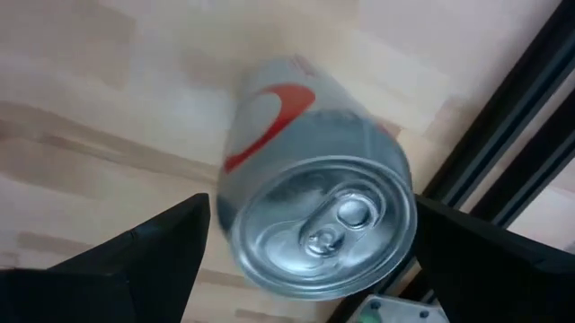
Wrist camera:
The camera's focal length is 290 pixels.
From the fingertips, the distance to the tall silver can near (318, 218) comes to 25 millimeters.
